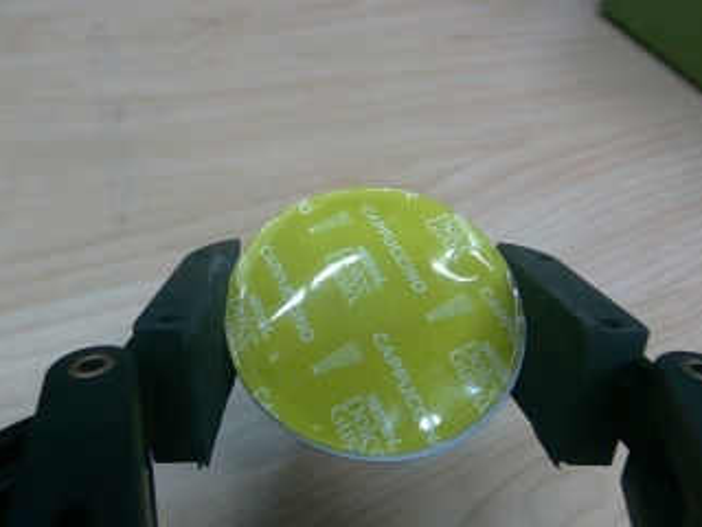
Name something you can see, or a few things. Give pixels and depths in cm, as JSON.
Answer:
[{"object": "coffee capsule", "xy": [376, 321], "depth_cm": 7.2}]

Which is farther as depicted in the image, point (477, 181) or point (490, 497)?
point (477, 181)

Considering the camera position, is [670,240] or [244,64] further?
[244,64]

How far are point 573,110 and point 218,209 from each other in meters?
0.182

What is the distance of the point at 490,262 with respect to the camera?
0.080 meters

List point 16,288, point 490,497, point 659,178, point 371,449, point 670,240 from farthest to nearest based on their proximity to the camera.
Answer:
point 659,178, point 670,240, point 16,288, point 490,497, point 371,449

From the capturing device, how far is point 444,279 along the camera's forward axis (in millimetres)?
76

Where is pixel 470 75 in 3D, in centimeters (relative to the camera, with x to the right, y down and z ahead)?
(6.3, -9.9, 25.6)

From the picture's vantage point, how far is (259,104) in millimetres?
227

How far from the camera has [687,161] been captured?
0.751 ft

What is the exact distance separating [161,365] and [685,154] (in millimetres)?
255

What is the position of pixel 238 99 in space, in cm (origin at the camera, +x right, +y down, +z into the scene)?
(-5.5, -7.9, 22.8)

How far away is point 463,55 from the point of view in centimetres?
26.7

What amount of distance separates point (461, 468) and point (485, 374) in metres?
0.081

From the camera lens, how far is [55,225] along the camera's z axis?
0.175 m

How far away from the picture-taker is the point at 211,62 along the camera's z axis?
0.245 meters

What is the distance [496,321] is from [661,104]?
0.244 metres

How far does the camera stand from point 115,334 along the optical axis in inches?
5.96
